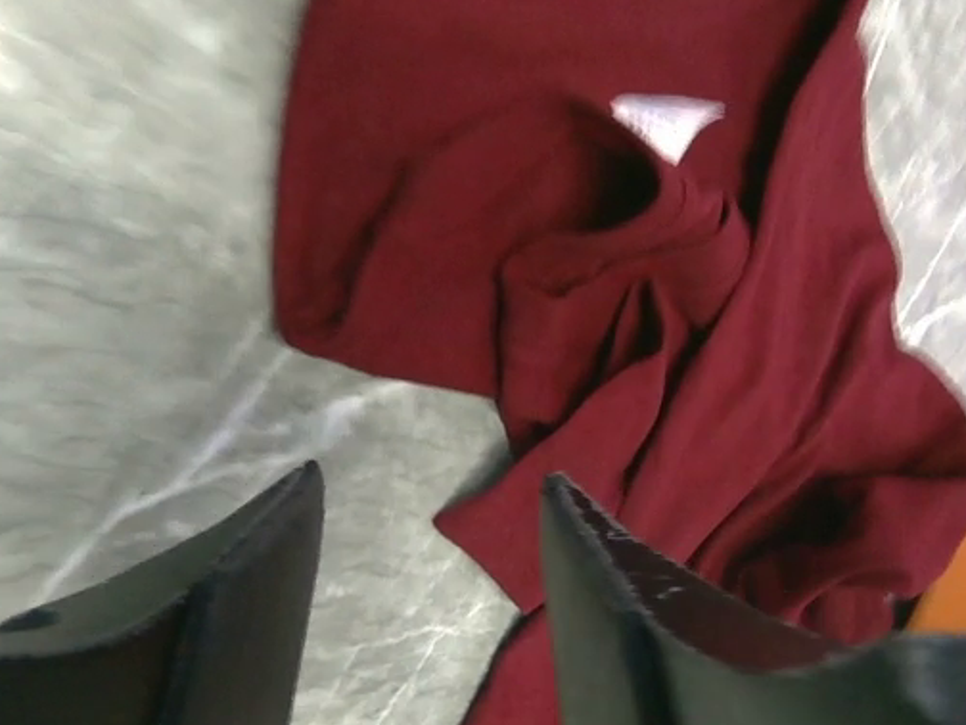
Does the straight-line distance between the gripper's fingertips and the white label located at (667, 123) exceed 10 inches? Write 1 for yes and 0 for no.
0
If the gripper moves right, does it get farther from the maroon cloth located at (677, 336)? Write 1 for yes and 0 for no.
0
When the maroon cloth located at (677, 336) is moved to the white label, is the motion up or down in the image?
Up.
